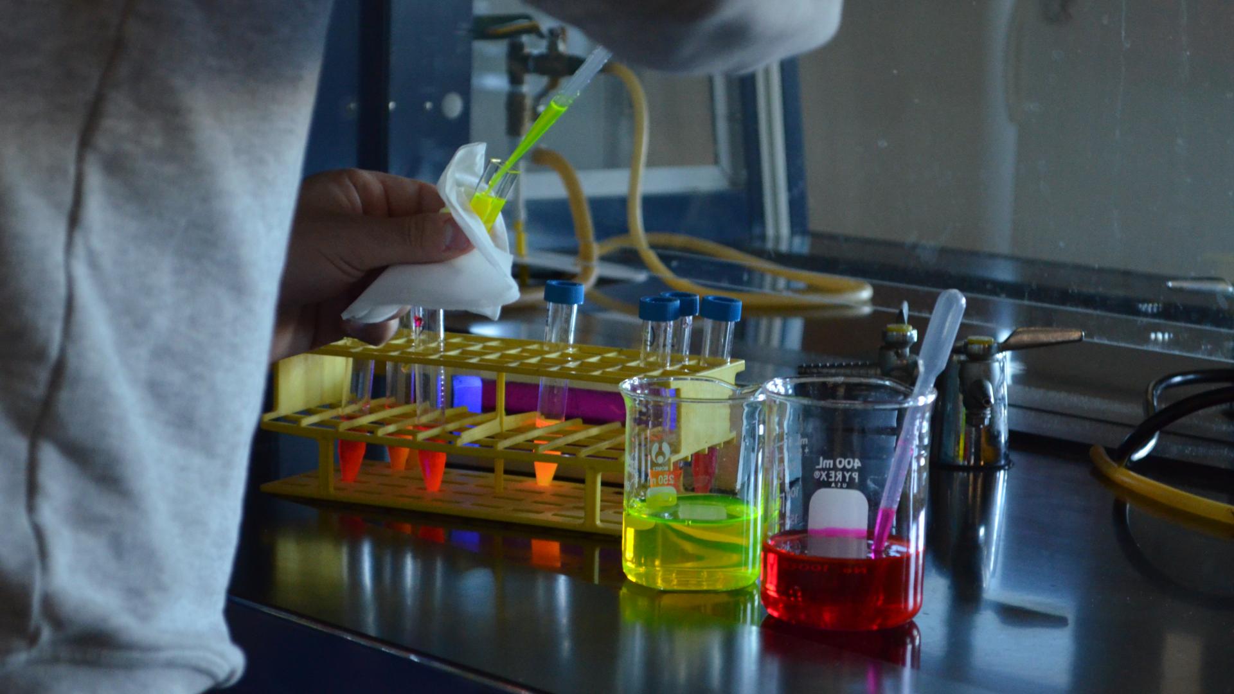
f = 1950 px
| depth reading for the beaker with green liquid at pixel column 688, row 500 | 92.1cm |
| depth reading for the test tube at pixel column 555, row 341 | 110.2cm |
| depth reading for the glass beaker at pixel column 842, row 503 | 87.0cm |
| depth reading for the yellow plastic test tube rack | 101.4cm |
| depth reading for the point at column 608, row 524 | 98.9cm |
